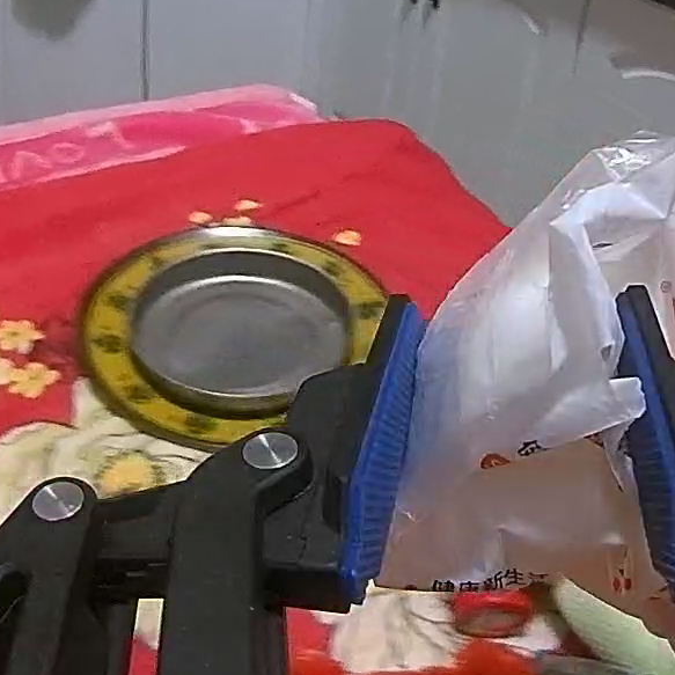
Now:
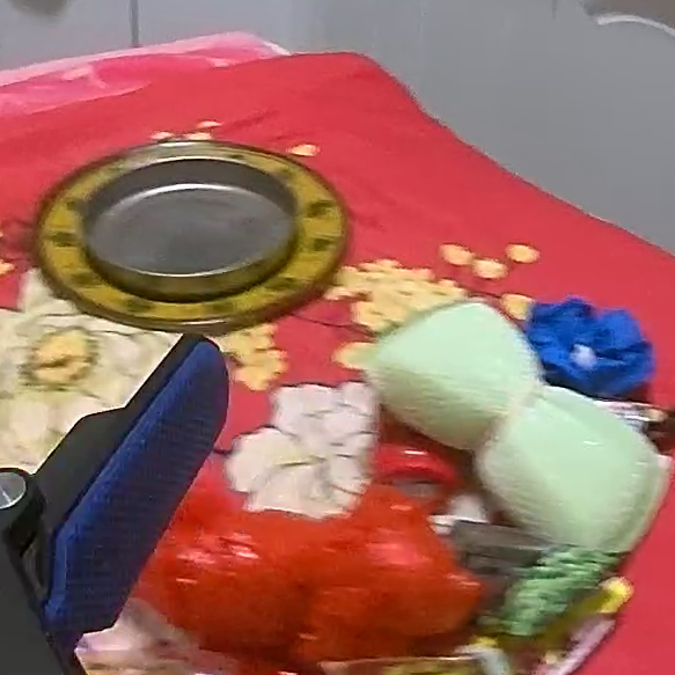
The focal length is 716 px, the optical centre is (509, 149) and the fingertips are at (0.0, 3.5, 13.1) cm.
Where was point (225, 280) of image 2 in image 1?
[284, 397]
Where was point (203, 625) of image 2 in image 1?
out of view
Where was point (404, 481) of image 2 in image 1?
[483, 613]
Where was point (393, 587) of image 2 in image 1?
out of view
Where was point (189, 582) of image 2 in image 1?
out of view
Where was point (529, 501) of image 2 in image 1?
[608, 634]
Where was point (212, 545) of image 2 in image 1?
out of view
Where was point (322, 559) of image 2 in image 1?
out of view
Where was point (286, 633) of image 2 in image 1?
out of view
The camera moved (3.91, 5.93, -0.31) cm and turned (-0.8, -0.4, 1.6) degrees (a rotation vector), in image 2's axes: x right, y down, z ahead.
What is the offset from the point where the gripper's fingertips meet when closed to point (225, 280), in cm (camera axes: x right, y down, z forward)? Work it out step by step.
Same point in image 1: (284, 397)
Lens distortion: too large to triangulate
Depth ≈ 35.2 cm
Right of the camera ≈ -15.0 cm
Down from the camera ≈ 6.9 cm
Offset = (right, down, depth) - fingertips = (-15.0, 6.9, 35.2) - (0.0, 3.5, 13.1) = (-15.0, 3.4, 22.1) cm
Is that point where the fingertips would close? no
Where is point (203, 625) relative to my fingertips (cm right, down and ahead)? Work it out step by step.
Same point in image 1: out of view, so can't triangulate
Depth ≈ 16.4 cm
Right of the camera ≈ -9.2 cm
Down from the camera ≈ 14.3 cm
Offset = (right, down, depth) - fingertips = (-9.2, 14.3, 16.4) - (0.0, 3.5, 13.1) = (-9.2, 10.8, 3.3) cm
Is that point where the fingertips would close? no
